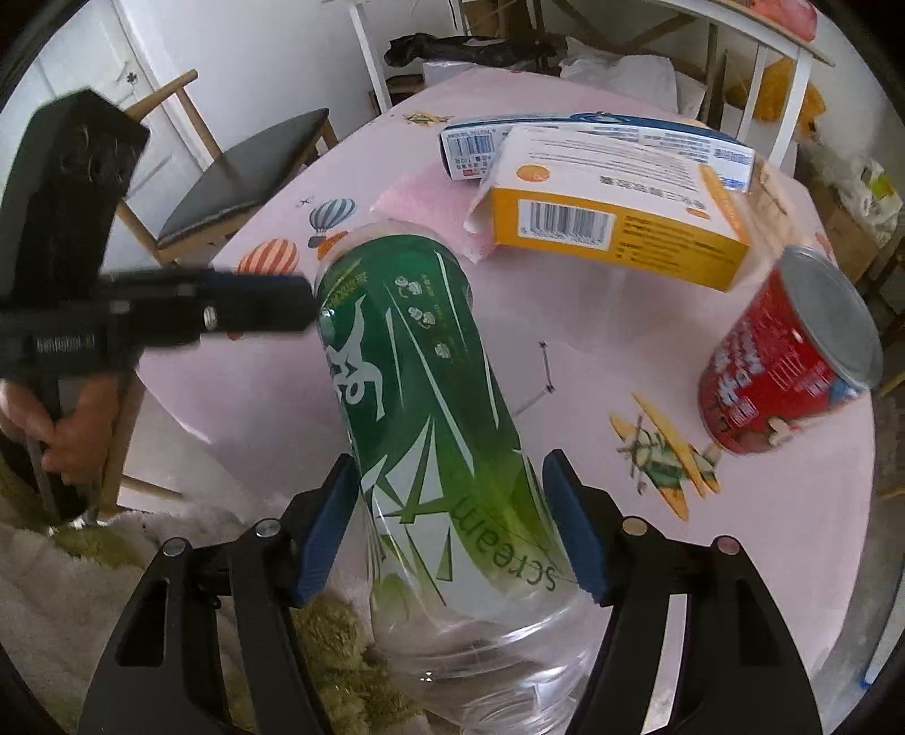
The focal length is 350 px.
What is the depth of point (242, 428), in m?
0.17
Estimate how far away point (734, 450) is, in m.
0.13
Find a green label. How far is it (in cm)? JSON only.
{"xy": [463, 524], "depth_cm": 7.9}
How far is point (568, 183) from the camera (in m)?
0.12
